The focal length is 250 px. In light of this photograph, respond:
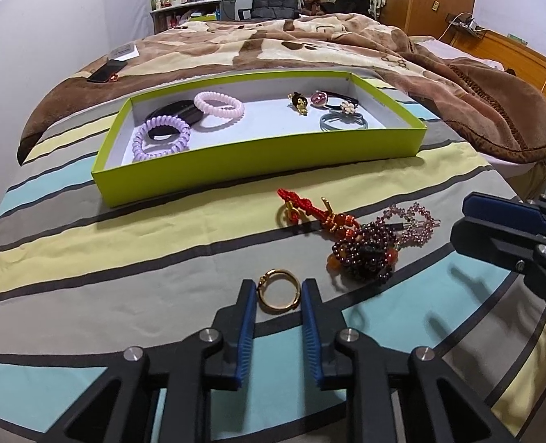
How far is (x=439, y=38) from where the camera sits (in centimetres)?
114.1

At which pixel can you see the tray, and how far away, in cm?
(239,157), 16.3 cm

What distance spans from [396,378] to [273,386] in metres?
0.057

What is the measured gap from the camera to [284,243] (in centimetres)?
14.6

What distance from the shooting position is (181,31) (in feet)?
3.203

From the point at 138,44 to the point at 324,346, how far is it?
1144 mm

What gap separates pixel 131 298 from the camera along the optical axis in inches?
4.71

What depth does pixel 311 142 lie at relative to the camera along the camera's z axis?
17.0cm

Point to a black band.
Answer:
[182, 112]

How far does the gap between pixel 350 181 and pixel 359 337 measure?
13.0 centimetres

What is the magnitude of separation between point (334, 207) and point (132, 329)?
14.3 cm

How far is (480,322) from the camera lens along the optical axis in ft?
0.351

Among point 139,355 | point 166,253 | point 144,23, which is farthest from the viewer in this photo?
point 144,23

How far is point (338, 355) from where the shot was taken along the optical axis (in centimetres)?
7.0

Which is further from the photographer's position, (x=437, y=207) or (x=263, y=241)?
(x=437, y=207)

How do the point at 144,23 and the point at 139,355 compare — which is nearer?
the point at 139,355

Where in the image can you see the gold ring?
(279, 289)

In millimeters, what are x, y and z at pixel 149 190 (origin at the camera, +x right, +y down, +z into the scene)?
(-87, -22, 161)

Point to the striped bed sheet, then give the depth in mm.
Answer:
(117, 267), 131 mm

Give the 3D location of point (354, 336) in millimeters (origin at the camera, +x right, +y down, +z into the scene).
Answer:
(27, 39, 76)

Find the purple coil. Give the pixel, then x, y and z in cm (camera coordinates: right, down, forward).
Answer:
(162, 136), at (-10.9, -8.3, 22.1)

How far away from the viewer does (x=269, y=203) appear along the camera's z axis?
0.542 feet
